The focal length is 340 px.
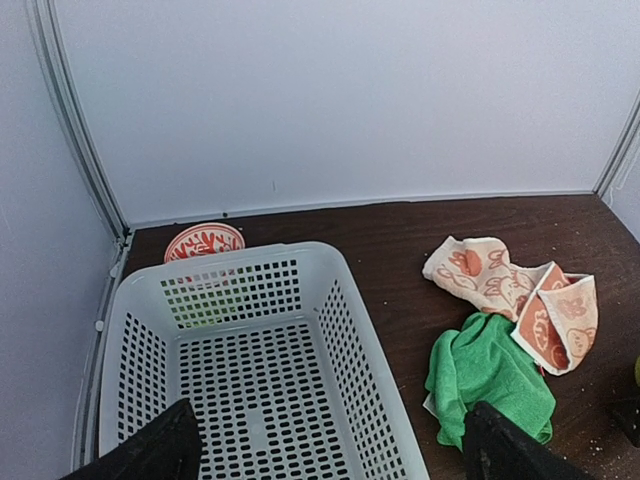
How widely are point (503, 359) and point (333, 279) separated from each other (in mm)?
229

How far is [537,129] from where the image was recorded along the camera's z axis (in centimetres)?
57.8

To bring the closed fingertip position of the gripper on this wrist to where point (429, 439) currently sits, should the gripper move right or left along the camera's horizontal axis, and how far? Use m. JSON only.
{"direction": "right", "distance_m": 0.114}

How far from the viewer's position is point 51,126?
1.168ft

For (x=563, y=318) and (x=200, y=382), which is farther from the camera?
(x=563, y=318)

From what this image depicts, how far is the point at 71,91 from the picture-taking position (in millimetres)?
369

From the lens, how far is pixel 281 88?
0.462 m

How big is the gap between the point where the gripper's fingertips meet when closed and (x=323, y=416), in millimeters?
290

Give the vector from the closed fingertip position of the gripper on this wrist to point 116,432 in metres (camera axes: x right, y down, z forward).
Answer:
(-0.193, 0.113, 0.140)

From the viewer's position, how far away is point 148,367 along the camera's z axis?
1.075 feet

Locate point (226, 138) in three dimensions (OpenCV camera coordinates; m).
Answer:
(-0.163, -0.179, 0.504)

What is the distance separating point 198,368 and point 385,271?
0.299m

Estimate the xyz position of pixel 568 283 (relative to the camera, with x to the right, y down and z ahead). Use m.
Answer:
(0.395, 0.055, 0.455)

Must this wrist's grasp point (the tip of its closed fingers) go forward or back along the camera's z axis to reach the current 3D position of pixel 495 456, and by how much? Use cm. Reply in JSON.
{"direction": "back", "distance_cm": 2.0}

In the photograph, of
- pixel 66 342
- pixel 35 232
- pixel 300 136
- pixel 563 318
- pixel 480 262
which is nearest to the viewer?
pixel 35 232

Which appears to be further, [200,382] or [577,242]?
[577,242]

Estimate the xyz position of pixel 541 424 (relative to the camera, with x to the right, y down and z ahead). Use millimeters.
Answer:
(233, 191, 283)

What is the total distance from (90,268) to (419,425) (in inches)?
21.55

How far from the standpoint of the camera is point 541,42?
1.448ft

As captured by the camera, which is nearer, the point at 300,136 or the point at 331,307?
the point at 331,307

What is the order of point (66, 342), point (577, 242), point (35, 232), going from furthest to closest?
point (577, 242) > point (66, 342) > point (35, 232)

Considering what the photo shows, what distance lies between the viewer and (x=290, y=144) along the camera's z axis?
0.534 metres

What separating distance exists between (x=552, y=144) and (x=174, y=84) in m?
0.750

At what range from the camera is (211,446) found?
1.017 feet

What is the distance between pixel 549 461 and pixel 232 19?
1.692 ft

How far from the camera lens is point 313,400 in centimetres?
35.7

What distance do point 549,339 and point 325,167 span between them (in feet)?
1.505
